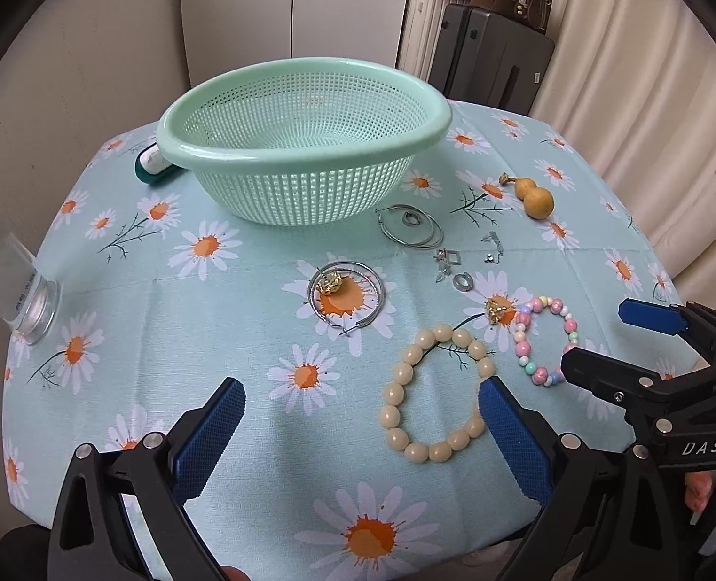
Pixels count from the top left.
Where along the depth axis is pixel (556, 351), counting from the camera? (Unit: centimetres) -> Its depth is about 16.3 cm.
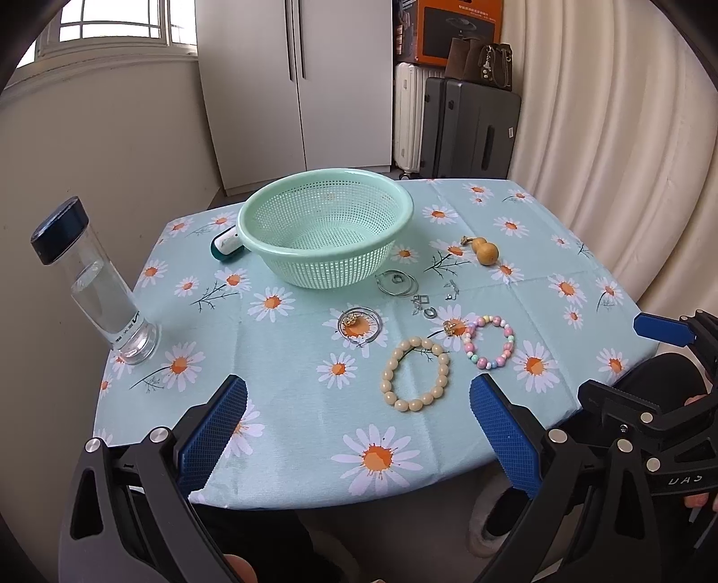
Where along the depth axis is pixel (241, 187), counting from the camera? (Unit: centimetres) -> Its depth is about 142.9 cm.
